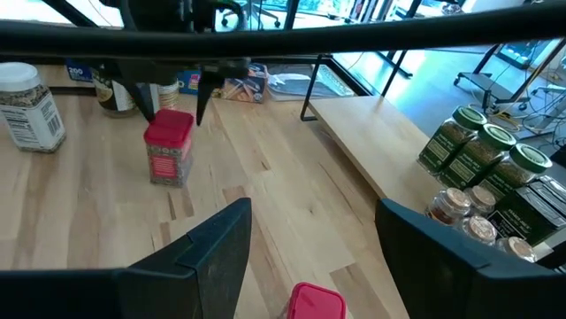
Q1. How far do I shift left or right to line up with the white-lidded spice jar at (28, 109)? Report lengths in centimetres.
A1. 31.8 cm left.

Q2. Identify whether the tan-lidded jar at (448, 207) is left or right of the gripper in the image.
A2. Right!

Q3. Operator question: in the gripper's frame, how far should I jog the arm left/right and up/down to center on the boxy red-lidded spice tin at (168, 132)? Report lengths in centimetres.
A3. Shift 15.6 cm left and 3.2 cm down.

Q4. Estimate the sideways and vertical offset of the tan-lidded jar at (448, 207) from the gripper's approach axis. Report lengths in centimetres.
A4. You'd move 18.3 cm right and 11.8 cm down.

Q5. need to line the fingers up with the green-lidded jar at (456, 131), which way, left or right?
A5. The green-lidded jar at (456, 131)? right.

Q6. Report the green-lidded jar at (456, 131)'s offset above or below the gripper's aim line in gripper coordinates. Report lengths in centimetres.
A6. You'd move 5.1 cm down.

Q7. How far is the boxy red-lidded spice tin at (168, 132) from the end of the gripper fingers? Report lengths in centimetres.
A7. It's 28.5 cm.

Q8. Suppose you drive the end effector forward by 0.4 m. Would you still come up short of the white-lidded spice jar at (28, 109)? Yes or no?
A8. no

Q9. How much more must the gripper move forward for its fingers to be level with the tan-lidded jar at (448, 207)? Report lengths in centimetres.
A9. About 20.8 cm.

